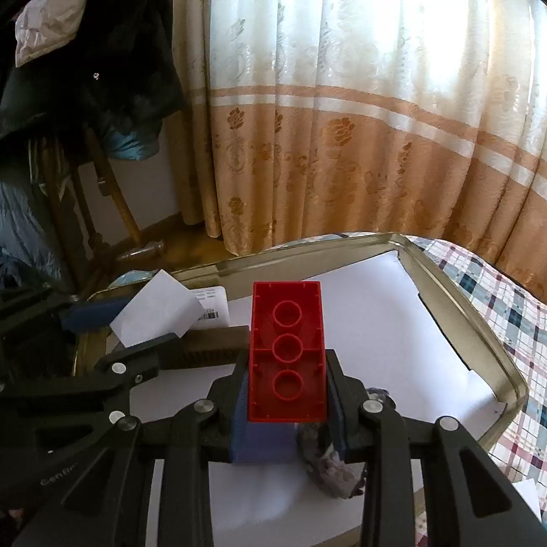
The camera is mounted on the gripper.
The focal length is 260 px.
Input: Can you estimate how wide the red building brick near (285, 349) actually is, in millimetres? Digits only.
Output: 32
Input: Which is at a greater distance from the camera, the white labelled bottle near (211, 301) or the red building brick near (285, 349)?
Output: white labelled bottle
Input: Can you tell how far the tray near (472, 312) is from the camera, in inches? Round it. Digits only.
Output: 7
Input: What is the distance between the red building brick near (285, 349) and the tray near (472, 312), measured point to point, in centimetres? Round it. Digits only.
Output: 17
